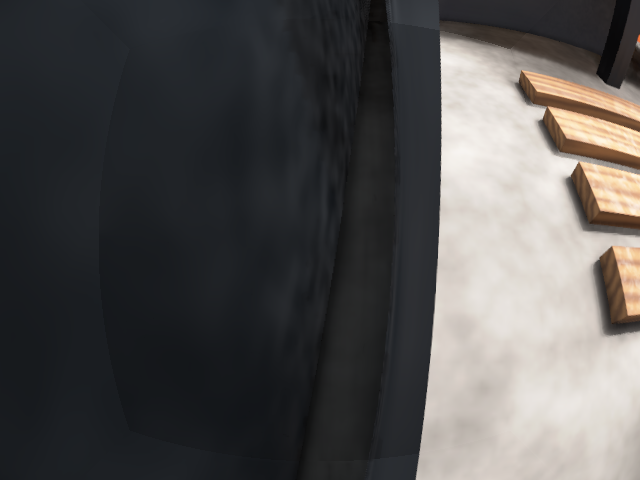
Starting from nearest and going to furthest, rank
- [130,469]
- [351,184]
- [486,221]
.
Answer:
[130,469] < [486,221] < [351,184]

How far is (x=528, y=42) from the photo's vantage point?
85.6cm

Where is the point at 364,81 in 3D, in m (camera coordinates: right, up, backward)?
(0.140, 0.499, -0.784)

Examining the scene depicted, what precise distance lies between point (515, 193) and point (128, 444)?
0.663 metres

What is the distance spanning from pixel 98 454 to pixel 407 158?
15.0 cm

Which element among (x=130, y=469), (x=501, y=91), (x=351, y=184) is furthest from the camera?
(x=501, y=91)

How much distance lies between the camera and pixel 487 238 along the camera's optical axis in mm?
452

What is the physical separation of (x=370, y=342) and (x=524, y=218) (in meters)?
0.384

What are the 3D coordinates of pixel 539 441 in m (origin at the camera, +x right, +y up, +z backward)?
(0.338, -0.310, -0.259)

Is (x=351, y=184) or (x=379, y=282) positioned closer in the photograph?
(x=379, y=282)

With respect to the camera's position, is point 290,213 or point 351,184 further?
point 351,184

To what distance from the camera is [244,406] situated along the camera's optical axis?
0.610 feet

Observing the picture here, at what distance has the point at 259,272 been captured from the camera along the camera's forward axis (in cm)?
21.2

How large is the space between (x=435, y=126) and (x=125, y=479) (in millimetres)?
159

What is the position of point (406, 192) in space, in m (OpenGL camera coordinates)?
(0.021, 0.012, -0.066)

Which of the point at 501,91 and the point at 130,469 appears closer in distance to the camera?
the point at 130,469

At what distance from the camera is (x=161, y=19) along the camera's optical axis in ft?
0.284

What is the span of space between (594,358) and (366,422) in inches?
16.37

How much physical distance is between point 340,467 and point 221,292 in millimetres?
349

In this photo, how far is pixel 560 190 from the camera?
463 mm

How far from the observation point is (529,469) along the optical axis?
0.786ft

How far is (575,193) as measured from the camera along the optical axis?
45.0 cm

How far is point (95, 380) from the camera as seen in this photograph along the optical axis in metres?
0.072
